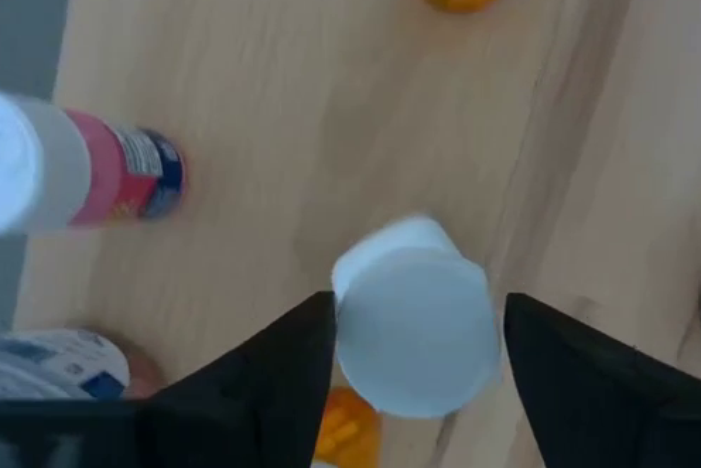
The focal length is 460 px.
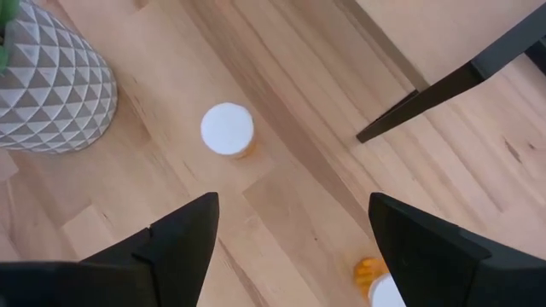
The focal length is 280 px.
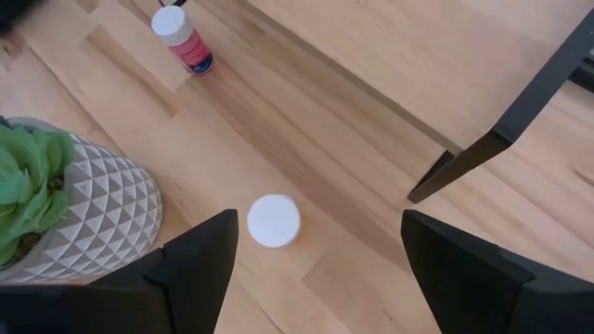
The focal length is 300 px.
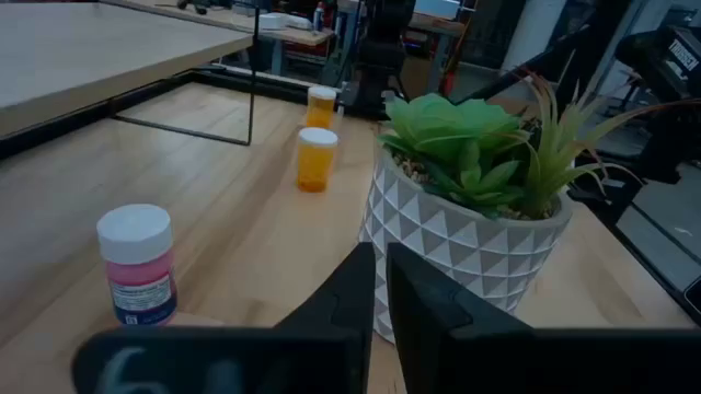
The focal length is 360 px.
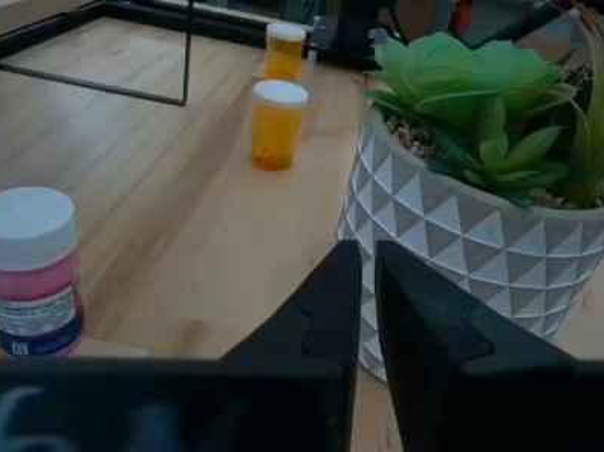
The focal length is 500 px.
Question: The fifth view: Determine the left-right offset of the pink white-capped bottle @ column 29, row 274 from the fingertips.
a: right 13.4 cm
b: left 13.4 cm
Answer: b

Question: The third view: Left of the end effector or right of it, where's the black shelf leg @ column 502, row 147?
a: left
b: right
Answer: b

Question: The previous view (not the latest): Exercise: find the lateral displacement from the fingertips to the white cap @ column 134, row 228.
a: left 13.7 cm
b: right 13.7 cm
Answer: a

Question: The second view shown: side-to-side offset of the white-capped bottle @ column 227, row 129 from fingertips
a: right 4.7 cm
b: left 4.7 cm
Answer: b

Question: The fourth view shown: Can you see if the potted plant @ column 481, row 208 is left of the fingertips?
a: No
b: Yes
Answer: a

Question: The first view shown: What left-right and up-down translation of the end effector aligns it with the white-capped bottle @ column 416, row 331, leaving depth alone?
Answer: Left 0.3 cm and down 0.0 cm.

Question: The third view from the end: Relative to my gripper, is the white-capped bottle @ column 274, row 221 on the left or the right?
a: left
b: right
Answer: a

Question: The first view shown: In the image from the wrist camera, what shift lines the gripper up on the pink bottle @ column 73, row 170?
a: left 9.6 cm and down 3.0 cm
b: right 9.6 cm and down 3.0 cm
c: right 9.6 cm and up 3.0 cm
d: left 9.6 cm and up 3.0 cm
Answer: d

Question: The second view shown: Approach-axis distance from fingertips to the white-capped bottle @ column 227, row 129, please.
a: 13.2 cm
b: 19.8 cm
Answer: a

